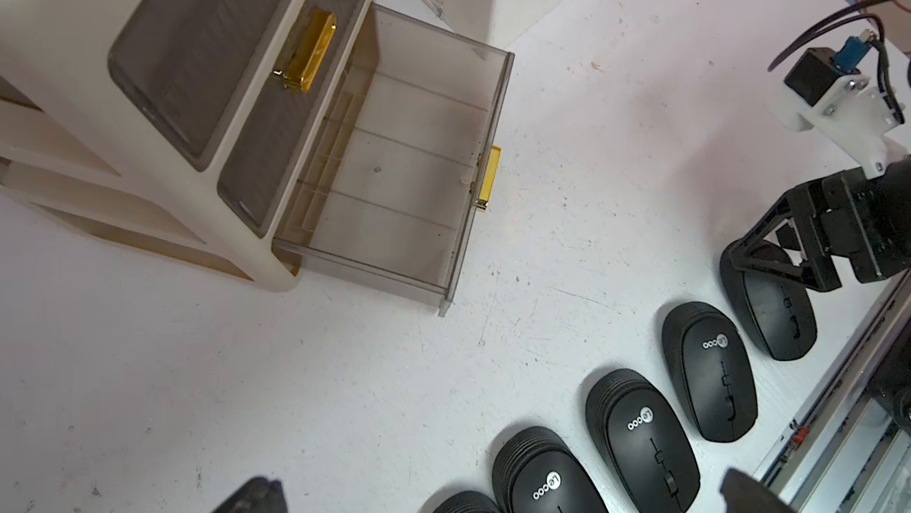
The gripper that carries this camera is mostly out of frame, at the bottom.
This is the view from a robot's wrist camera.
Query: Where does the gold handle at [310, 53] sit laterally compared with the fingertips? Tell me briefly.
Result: Estimate: 3.9 in left.
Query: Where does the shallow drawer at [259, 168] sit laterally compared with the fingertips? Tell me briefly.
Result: Estimate: 4.8 in left.
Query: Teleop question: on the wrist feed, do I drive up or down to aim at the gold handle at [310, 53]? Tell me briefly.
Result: Should be up.
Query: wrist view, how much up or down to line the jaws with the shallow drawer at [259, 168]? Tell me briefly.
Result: Roughly 0.5 in up.
